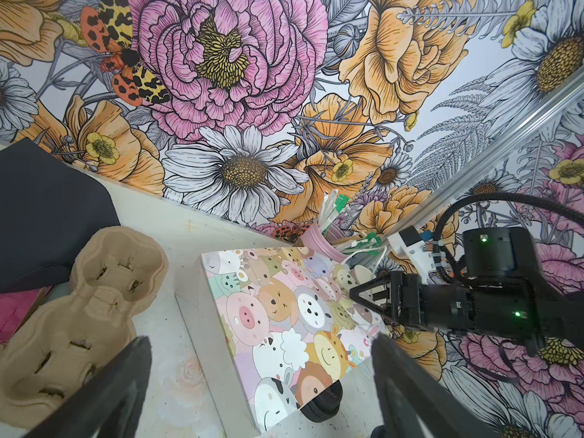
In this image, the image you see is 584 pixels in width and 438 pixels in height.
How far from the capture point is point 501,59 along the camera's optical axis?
1.888ft

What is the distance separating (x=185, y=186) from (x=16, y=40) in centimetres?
33.6

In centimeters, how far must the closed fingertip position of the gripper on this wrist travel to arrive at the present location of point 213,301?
24.2

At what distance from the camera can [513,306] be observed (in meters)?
0.323

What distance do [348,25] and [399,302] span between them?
439 millimetres

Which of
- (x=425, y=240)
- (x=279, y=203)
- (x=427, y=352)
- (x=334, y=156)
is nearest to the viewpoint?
(x=425, y=240)

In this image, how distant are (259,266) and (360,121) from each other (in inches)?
15.37

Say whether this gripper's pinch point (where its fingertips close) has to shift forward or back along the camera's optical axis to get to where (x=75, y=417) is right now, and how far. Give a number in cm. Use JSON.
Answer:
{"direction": "back", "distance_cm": 4.1}

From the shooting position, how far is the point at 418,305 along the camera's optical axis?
1.200 ft

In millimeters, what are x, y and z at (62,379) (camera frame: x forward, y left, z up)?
(233, 238, -156)

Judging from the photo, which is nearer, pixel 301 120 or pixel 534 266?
pixel 534 266

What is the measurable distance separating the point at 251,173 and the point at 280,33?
0.870 ft

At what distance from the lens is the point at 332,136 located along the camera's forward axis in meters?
0.575

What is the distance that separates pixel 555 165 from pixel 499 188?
0.343 ft

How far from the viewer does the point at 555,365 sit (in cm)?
57.4

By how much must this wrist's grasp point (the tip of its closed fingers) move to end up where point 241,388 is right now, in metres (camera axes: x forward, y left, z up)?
(0.177, 0.045, -0.127)

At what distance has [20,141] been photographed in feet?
0.997

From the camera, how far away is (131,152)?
461 mm

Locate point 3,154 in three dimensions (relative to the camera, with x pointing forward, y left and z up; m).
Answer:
(0.286, 0.393, 0.082)

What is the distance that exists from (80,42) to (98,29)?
3.5 cm

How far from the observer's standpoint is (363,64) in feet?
1.617

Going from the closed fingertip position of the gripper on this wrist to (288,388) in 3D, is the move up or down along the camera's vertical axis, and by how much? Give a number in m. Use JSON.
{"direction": "down", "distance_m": 0.136}

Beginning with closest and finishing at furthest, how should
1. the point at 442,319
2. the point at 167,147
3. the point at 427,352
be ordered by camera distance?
the point at 442,319, the point at 167,147, the point at 427,352

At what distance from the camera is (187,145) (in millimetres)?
486

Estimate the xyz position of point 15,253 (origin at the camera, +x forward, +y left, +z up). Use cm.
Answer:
(24.7, 31.8, -3.7)

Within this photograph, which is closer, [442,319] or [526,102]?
[442,319]

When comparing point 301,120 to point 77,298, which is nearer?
point 77,298
